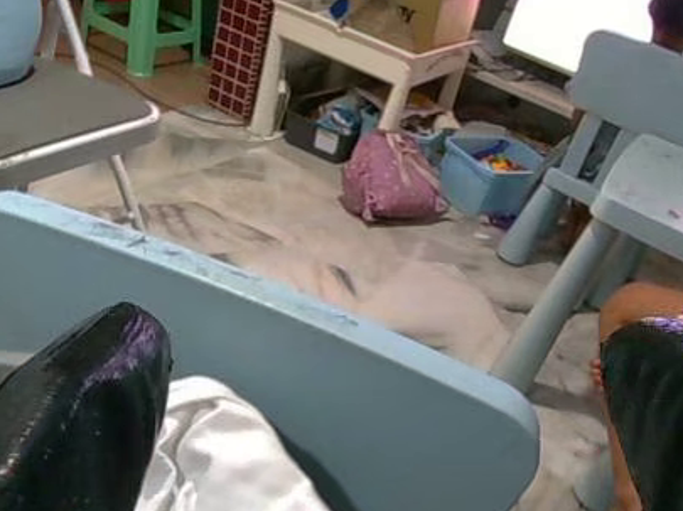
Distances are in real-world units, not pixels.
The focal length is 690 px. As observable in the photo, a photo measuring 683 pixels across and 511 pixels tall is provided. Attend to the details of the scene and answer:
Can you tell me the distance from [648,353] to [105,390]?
0.234 ft

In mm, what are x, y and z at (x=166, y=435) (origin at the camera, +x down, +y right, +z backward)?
(98, -95, -361)

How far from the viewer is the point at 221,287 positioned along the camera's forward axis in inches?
15.55

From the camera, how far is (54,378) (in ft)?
0.24

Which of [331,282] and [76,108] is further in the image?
[331,282]

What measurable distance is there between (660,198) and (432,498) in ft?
3.49

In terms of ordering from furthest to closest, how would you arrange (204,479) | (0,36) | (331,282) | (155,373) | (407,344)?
(331,282) > (0,36) > (407,344) > (204,479) > (155,373)

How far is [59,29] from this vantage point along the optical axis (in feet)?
4.05

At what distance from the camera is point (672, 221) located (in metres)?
1.20

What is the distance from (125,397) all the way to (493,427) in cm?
32.5

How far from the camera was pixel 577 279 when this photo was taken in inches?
50.80

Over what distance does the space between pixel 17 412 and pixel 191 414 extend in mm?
314

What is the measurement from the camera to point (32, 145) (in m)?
0.97

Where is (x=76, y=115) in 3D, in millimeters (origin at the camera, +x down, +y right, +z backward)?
(-220, -418, -1075)

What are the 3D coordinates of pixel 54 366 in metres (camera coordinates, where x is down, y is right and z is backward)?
(0.013, -0.033, -0.076)

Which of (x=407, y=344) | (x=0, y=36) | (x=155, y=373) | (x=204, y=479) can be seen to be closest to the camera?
(x=155, y=373)

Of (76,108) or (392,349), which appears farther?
(76,108)

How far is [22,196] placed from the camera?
44.1 cm

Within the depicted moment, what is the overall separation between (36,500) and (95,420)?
1.4cm

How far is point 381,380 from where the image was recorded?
0.39 metres

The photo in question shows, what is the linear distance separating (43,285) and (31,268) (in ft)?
0.04

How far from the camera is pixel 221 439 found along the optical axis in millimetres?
352

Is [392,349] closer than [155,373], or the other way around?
[155,373]
